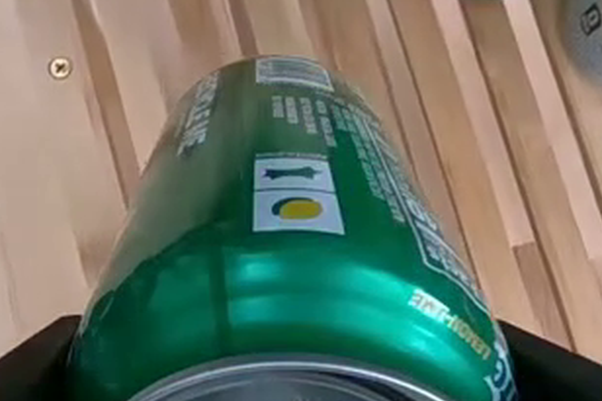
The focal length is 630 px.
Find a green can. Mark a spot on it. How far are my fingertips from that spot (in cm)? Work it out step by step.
Where the fingertips would meet: at (297, 342), depth ≈ 10.9 cm
Green can: at (282, 235), depth ≈ 8.0 cm
Ahead = object depth - fingertip depth = 8.0 - 10.9 = -2.9 cm
Right of the fingertips ≈ -0.5 cm
Down from the fingertips ≈ -1.8 cm
Straight-line distance = sqrt(ahead^2 + right^2 + down^2) = sqrt((-2.9)^2 + (-0.5)^2 + (-1.8)^2) = 3.4 cm
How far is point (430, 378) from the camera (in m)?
0.07
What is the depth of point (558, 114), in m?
0.24
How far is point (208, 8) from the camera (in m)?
0.24
